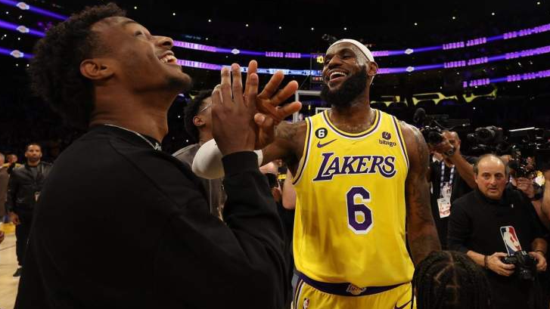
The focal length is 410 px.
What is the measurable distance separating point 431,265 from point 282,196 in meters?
3.08

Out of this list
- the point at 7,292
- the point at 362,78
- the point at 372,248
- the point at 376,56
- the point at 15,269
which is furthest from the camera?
the point at 376,56

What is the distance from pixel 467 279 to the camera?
1.58 meters

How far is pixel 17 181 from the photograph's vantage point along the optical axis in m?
6.64

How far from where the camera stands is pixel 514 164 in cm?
395

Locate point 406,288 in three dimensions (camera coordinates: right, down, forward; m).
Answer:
(0.76, 0.77, 2.38)

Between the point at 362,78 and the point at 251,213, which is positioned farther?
the point at 362,78

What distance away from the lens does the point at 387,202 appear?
7.89ft

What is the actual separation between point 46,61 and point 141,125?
44 cm

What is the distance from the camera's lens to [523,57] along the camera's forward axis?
25.3 meters

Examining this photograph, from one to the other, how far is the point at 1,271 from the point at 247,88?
25.8 ft

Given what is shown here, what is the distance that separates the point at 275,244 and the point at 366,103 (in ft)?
6.45

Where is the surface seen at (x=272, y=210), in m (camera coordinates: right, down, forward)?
(-0.01, 0.15, 1.11)

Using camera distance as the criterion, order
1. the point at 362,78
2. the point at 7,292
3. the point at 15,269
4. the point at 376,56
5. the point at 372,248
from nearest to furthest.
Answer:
the point at 372,248, the point at 362,78, the point at 7,292, the point at 15,269, the point at 376,56

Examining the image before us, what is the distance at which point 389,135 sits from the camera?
2601 mm

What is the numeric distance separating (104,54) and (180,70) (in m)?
0.25

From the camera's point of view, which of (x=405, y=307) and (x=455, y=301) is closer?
(x=455, y=301)

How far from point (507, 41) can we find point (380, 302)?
94.1 ft

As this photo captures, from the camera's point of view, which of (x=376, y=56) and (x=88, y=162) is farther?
(x=376, y=56)

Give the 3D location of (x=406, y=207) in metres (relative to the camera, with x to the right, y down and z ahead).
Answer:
(0.84, 0.34, 2.63)

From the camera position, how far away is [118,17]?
1.41 metres

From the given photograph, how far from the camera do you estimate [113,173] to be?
98 centimetres

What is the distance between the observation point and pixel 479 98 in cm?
2630
